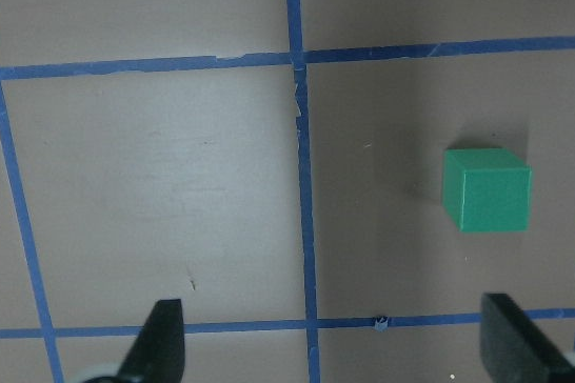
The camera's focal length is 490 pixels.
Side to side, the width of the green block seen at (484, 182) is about 2.6 in.
